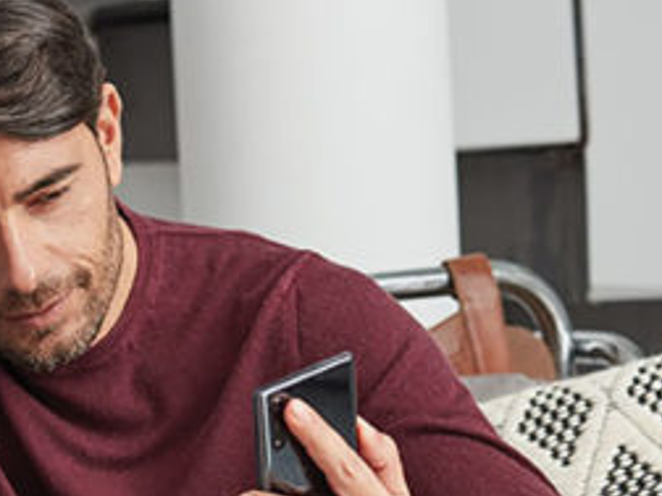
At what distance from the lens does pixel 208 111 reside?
10.1 feet

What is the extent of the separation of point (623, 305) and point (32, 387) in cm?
198

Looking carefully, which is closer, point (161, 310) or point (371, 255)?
point (161, 310)

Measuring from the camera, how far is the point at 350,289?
1.97 meters

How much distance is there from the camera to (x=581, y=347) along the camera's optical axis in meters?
2.90

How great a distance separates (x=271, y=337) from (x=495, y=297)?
0.73 metres

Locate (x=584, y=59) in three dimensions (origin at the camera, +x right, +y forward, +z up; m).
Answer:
(0.40, 3.85, 0.30)

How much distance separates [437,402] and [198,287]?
0.22 m

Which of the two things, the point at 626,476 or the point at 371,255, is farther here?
the point at 371,255

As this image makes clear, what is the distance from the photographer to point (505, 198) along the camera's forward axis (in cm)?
388

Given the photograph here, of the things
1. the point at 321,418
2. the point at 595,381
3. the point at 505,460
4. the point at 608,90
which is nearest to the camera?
the point at 321,418

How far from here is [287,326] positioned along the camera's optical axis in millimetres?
1944

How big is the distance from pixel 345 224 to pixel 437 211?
147 mm

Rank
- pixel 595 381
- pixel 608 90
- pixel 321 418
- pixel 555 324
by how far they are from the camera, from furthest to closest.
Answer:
pixel 608 90, pixel 555 324, pixel 595 381, pixel 321 418

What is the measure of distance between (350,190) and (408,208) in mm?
87

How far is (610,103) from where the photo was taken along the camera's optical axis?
430 cm

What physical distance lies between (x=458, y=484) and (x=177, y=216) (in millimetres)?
2002

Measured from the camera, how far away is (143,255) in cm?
198

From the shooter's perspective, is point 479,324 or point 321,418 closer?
point 321,418

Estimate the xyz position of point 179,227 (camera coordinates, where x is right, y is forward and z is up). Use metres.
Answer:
(-0.13, 2.04, 0.02)

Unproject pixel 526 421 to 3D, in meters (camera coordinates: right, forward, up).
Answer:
(0.18, 2.24, -0.16)

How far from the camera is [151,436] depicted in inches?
75.6

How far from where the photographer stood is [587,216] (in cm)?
393
